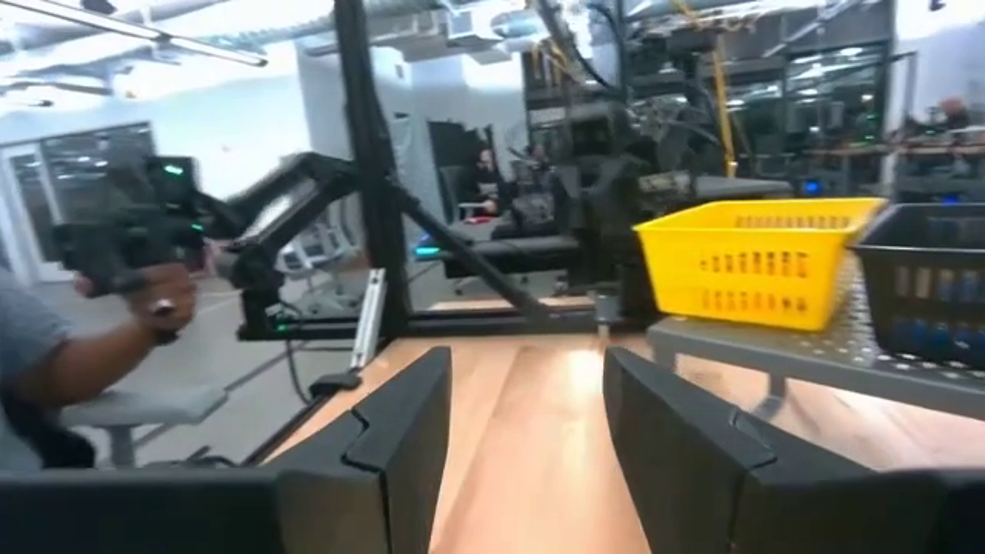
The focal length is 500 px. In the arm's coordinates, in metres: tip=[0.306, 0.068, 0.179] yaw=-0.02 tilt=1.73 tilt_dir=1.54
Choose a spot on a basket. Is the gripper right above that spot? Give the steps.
Basket: pixel (747, 259)
Where the gripper would land: below the picture
Offset right in the picture ≈ 0.130 m
Offset up in the picture ≈ 0.169 m
Picture right, in the arm's axes = (cos(yaw), sin(yaw)) = (cos(-0.02), sin(-0.02)) = (1.000, -0.020)
Picture up, in the arm's axes = (-sin(yaw), cos(yaw)) = (0.020, 1.000)
Move = offset right * picture right + offset up * picture up = 0.130 * (1.000, -0.020) + 0.169 * (0.020, 1.000) = (0.133, 0.166) m
Target = tip + move = (0.306, 0.068) + (0.133, 0.166) = (0.439, 0.234) m
Length of the move = sqrt(0.133^2 + 0.166^2) = 0.213 m
Lined up (within 0.02 m)? 0.213 >= 0.02, so no
